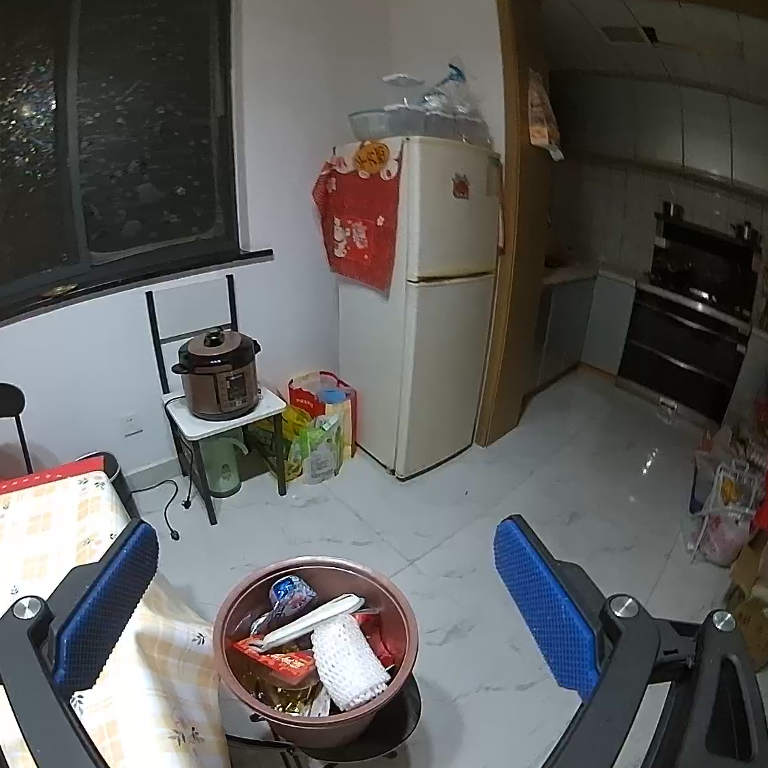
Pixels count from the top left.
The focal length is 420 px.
What's the actual width across the rice cooker (meters)? Return JSON.
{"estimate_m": 0.28}
Which one is deeper in the image, the rice cooker or the brown trash bin? Return JSON.
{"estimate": "rice cooker"}
